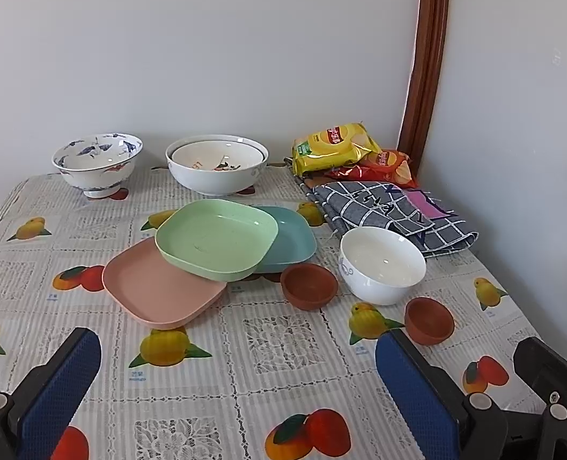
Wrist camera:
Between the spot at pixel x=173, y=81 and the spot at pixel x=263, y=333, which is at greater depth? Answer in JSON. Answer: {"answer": "spot at pixel x=173, y=81"}
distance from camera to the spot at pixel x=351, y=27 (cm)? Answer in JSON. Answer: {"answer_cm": 65.9}
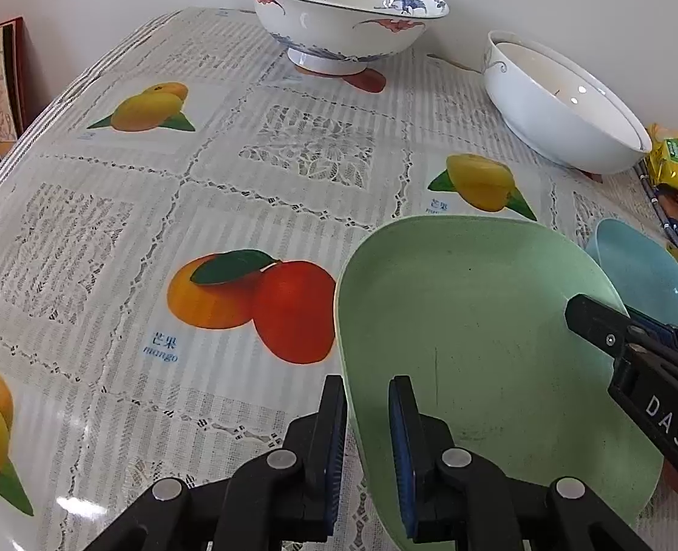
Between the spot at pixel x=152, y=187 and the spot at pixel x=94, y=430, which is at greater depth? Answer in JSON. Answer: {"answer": "spot at pixel x=152, y=187"}
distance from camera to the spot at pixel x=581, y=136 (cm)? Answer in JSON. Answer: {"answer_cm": 23.5}
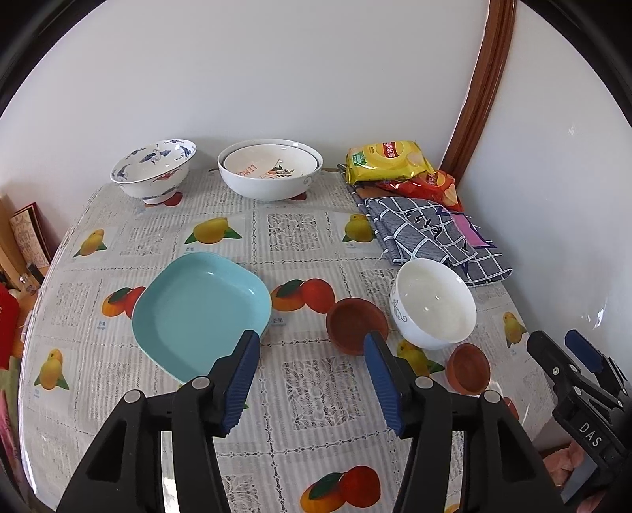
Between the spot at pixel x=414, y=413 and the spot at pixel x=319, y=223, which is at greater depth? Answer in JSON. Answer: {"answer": "spot at pixel x=319, y=223"}
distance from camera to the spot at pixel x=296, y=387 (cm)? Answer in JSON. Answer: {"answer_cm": 23.7}
